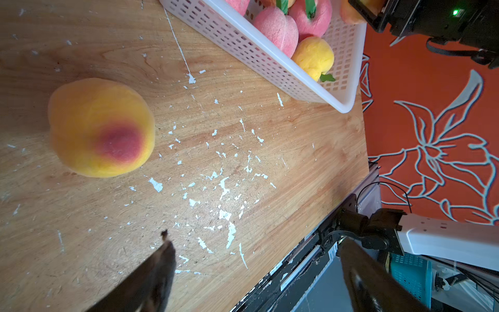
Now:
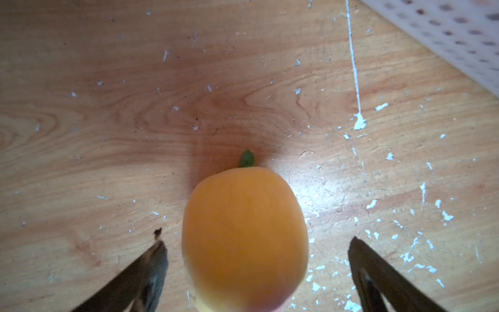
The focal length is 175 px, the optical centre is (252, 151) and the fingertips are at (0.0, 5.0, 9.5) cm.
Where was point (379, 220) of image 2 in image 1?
[223, 143]
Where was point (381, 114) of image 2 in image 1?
[203, 76]
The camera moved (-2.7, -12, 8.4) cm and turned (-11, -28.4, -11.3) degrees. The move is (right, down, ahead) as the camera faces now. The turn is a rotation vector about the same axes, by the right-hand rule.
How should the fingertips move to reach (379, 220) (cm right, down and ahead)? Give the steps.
In image 1: (223, 143)
Lens distortion: small
With the camera's turn undone = (223, 143) rotated by (11, 28.4, 11.3) degrees = (318, 110)
Parallax in y = 110 - 220 = -110 px
Pixels from centre = 110 - 151 = -41 px
Depth = (focal length * move down - pixels from centre * move ahead) / parallax = (175 * (-12) - (-41) * 8.4) / (-110) = (-2100 - (-344.4)) / (-110) = -1755.6 / (-110) = 16.0 cm
Right of the camera ~ 11.7 cm
Down from the camera ~ 5.9 cm
Offset = (right, down, depth) - fingertips = (11.7, 5.9, 16.0) - (0.0, 5.0, 9.5) = (11.7, 0.9, 6.5) cm
Between the fingers? no
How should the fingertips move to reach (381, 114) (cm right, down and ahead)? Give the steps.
In image 1: (203, 76)
Lens distortion: small
With the camera's turn undone = (203, 76) rotated by (11, 28.4, 11.3) degrees = (312, 31)
Parallax in y = 31 - 114 = -83 px
Pixels from centre = 31 - 151 = -120 px
Depth = (focal length * move down - pixels from centre * move ahead) / parallax = (175 * (-12) - (-120) * 8.4) / (-83) = (-2100 - (-1008)) / (-83) = -1092 / (-83) = 13.2 cm
Right of the camera ~ 9.8 cm
Down from the camera ~ -2.5 cm
Offset = (right, down, depth) - fingertips = (9.8, -2.5, 13.2) - (0.0, 5.0, 9.5) = (9.8, -7.5, 3.7) cm
Between the fingers? no
